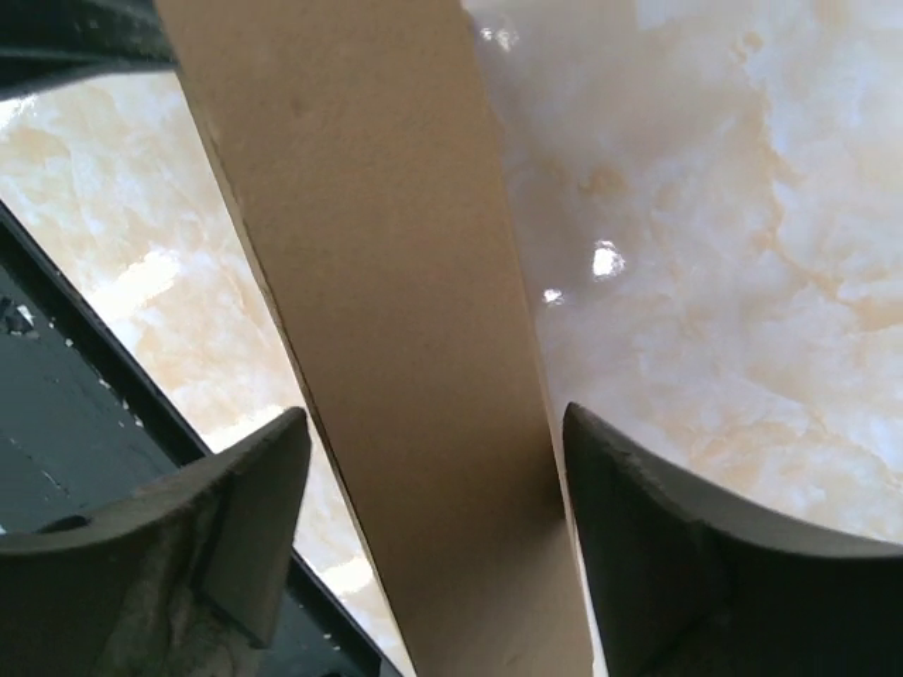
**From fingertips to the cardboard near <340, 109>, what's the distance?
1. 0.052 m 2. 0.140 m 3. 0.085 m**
3

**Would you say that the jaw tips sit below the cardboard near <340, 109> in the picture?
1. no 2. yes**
2

